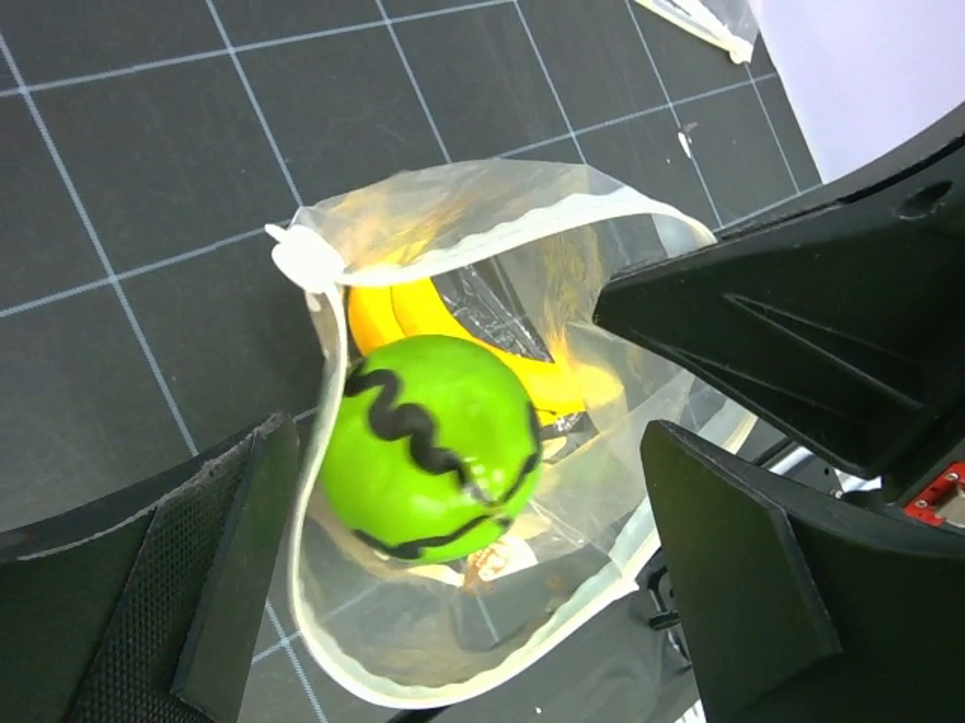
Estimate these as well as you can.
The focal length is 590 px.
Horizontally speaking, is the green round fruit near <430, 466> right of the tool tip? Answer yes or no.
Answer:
No
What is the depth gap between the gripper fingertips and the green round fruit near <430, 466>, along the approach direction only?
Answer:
Estimated 1 cm.
